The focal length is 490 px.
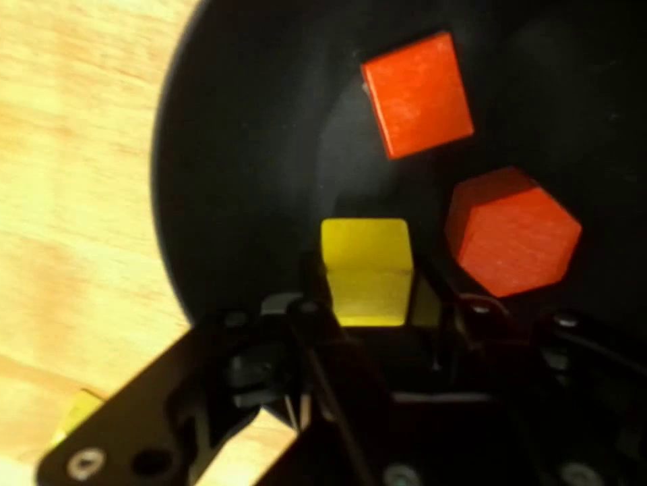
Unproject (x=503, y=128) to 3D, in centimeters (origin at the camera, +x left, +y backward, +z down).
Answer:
(-6.2, -17.9, -4.0)

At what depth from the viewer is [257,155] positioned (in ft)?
0.55

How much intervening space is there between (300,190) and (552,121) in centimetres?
9.0

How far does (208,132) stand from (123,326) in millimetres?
132

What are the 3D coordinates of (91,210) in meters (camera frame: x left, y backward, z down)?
(0.102, -0.210, -0.014)

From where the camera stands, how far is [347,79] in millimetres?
176

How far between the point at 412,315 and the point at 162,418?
0.10m

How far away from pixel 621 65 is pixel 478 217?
6.2cm

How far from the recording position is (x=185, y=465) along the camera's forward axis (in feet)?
0.27

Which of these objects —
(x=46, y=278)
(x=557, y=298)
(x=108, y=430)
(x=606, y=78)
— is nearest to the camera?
(x=108, y=430)

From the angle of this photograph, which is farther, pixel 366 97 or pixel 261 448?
pixel 261 448

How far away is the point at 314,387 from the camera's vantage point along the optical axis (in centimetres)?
9.4

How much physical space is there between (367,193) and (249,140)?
5.4 cm

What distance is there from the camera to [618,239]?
0.17m

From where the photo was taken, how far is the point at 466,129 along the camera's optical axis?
164mm

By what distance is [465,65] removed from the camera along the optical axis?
172mm

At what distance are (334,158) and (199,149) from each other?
0.201ft

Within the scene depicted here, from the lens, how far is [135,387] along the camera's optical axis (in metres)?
0.09

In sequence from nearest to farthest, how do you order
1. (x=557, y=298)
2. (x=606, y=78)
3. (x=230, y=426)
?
(x=230, y=426) → (x=606, y=78) → (x=557, y=298)

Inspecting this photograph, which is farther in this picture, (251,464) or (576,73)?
(251,464)

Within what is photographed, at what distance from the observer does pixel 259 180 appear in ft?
0.56

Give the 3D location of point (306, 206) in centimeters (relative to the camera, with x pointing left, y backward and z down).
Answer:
(0.7, -19.1, -1.4)

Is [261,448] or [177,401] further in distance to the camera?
[261,448]
